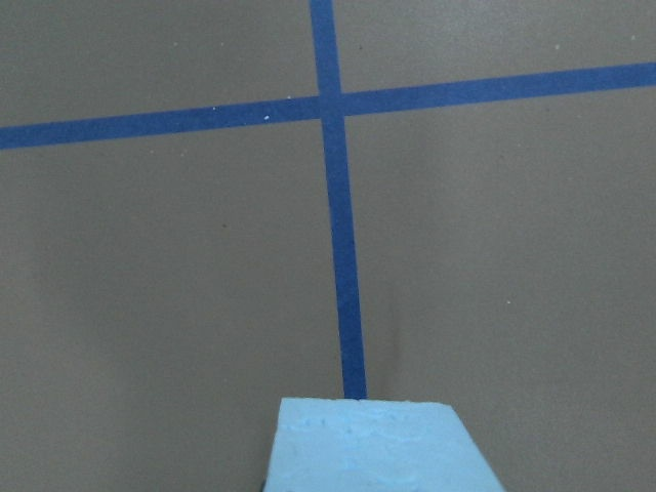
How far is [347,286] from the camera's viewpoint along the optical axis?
0.207m

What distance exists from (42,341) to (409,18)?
0.713ft

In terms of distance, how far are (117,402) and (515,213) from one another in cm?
19.4

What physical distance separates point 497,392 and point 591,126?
121 millimetres

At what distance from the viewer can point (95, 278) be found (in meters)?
0.212

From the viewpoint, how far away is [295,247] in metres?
0.208

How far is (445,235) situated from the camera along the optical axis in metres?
0.205

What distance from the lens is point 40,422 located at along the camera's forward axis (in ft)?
0.700

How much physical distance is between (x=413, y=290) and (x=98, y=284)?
0.459 feet

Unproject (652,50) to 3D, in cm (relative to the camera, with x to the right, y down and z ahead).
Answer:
(13.9, -8.3, 20.1)

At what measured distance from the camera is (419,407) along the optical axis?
14.2 centimetres

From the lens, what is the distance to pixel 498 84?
0.204 meters

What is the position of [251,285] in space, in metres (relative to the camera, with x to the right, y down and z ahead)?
(-0.034, 0.018, 0.209)

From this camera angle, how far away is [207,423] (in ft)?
0.690

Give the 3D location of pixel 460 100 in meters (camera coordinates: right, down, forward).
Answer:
(0.057, -0.062, 0.204)

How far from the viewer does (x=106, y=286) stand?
21.2cm

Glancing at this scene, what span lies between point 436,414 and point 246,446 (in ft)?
0.350

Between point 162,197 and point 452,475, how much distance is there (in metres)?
0.162
